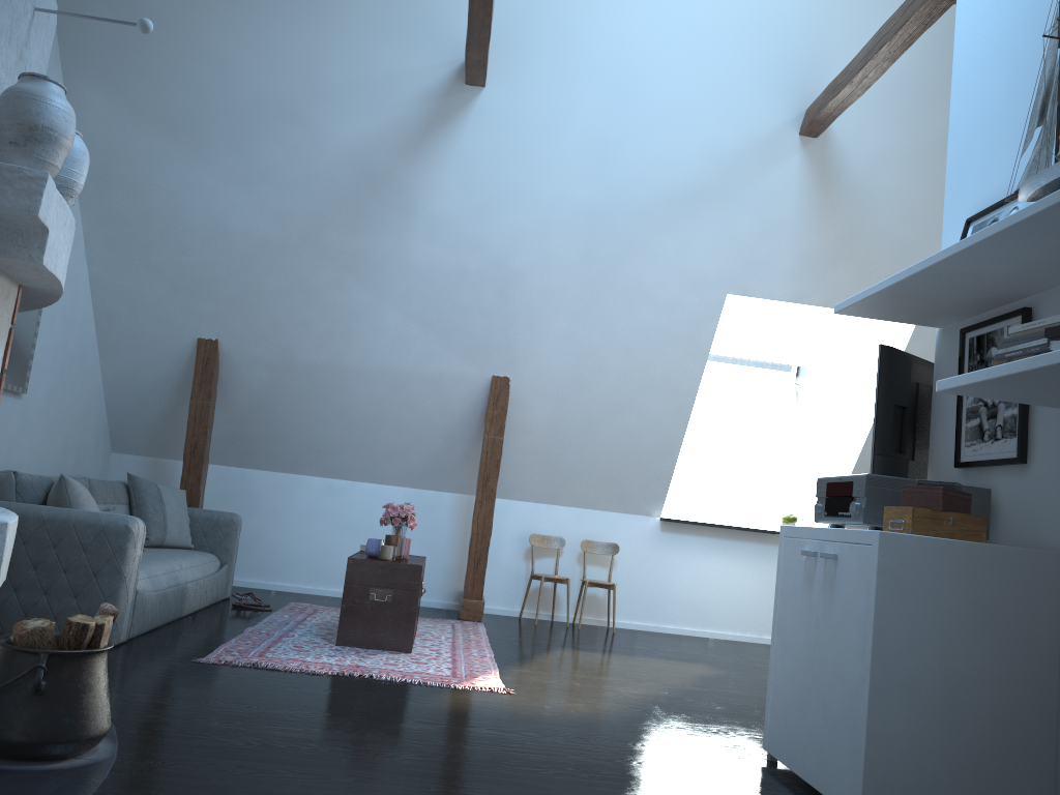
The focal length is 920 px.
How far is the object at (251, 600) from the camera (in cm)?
622.1
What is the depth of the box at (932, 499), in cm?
310.6
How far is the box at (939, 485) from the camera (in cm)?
312.9
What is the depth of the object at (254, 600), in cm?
637.4
